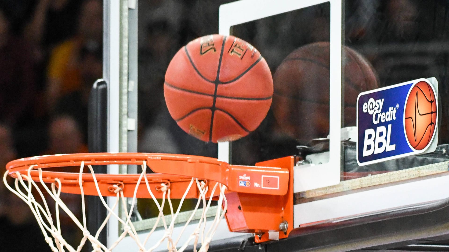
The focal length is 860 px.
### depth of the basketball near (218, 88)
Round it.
Somewhere near 1.89m.

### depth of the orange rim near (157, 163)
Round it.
Somewhere near 1.81m.

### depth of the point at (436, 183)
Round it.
Somewhere near 1.68m.

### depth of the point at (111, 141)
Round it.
Somewhere near 2.37m.

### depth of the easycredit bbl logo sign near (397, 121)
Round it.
Somewhere near 1.76m.

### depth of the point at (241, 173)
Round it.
Somewhere near 1.89m.

